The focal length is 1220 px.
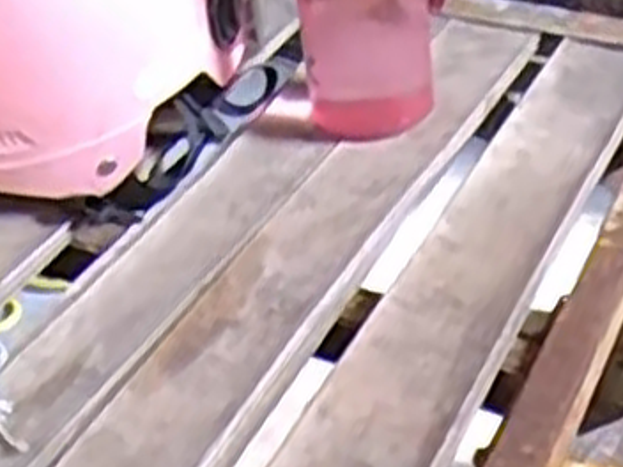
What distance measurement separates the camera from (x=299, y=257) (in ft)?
1.851

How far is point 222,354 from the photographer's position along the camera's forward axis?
514mm

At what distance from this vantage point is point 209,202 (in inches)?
24.10

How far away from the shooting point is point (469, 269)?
55.4 centimetres

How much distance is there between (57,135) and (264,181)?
10.9cm

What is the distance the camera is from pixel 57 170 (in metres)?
0.595

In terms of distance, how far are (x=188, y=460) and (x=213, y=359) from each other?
58mm

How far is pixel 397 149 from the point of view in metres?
0.640

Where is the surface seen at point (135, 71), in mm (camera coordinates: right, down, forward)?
(-87, -80, 594)

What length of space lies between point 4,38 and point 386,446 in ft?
0.831

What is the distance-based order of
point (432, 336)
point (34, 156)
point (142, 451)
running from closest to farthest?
point (142, 451) → point (432, 336) → point (34, 156)

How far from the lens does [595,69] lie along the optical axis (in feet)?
2.319

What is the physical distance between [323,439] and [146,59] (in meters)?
0.222

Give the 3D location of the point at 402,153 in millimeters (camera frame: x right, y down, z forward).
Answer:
(48, -42, 636)

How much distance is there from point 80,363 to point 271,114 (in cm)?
21.7

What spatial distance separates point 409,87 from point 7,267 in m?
0.235

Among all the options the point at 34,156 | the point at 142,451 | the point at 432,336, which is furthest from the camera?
the point at 34,156

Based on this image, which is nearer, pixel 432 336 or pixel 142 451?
pixel 142 451

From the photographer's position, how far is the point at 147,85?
0.599 metres

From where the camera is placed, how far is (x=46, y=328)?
53.6 centimetres

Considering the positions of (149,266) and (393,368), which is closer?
(393,368)

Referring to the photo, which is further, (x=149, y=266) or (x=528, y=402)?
(x=149, y=266)

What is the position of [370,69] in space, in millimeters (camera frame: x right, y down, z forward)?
(32, -88, 651)
